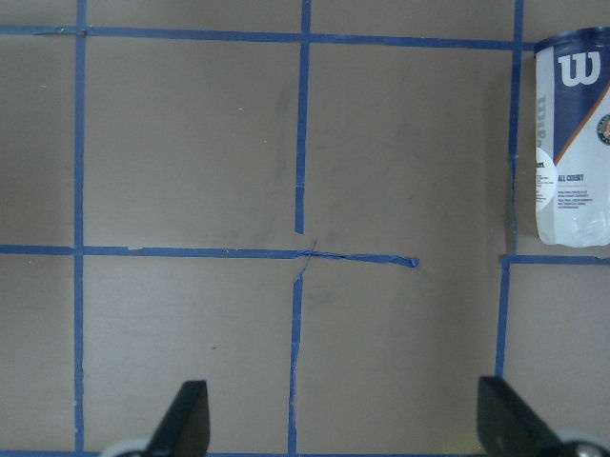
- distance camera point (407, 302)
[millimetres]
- Approx. 508 millimetres
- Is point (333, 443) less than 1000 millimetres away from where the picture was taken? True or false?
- True
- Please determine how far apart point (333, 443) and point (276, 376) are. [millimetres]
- Approx. 104 millimetres
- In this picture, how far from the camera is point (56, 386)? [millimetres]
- Approx. 500 millimetres
